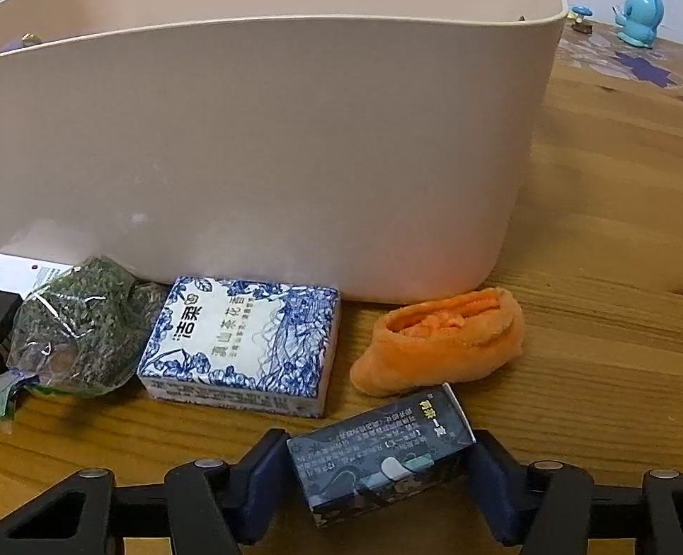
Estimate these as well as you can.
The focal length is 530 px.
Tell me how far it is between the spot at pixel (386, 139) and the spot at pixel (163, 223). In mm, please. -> Just about 85 millimetres.
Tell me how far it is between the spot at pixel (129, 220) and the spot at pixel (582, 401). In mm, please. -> Just about 177 millimetres.
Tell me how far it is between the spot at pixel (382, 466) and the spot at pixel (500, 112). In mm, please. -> Just about 100 millimetres.
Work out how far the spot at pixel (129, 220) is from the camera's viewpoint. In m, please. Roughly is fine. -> Roughly 0.18 metres from the viewpoint.
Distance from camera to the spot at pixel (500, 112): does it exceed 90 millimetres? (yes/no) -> Yes.
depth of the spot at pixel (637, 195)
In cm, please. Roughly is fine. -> Roughly 27 centimetres from the viewpoint.
